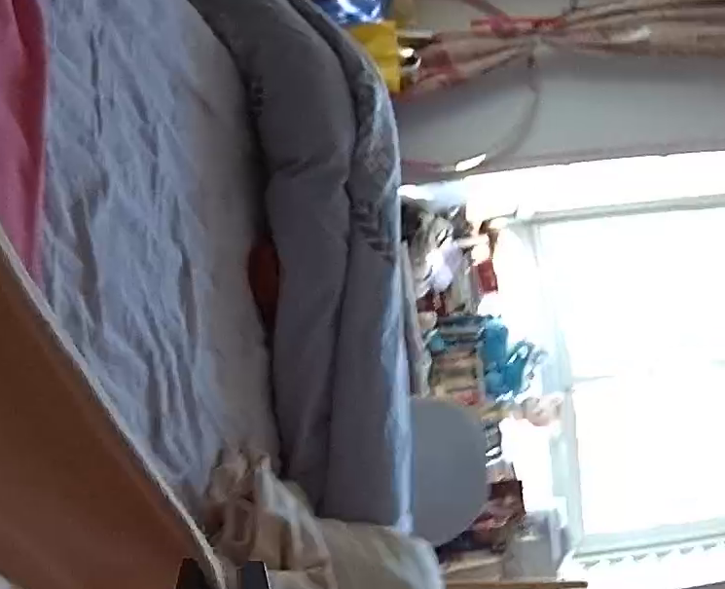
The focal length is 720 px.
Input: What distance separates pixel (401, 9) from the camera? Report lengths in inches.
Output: Approximately 82.6 inches.
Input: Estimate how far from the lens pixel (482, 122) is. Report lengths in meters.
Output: I'd estimate 2.594 meters.
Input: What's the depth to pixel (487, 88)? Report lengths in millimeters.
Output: 2598 millimeters from the camera.
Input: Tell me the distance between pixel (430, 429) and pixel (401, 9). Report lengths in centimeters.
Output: Somewhere around 126.4 centimeters.
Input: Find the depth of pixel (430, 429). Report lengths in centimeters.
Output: It's about 166.8 centimeters away.
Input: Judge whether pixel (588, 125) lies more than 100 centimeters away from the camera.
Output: Yep
